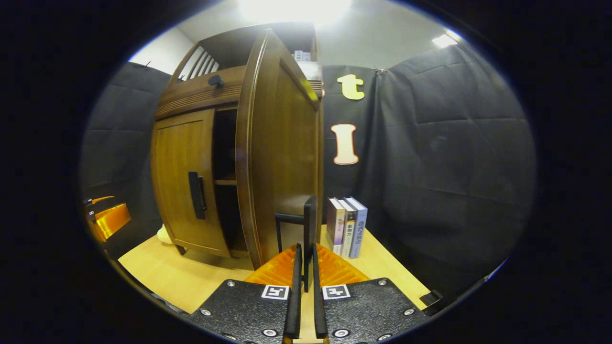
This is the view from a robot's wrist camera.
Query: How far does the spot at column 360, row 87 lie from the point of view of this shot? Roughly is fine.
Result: It's about 101 centimeters away.
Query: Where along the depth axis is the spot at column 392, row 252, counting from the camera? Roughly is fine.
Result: Estimated at 73 centimeters.
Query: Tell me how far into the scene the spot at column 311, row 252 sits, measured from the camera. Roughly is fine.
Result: 13 centimeters from the camera.
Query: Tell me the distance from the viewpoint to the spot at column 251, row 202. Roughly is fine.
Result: Looks like 14 centimeters.
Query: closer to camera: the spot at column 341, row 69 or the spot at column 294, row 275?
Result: The spot at column 294, row 275 is closer to the camera.
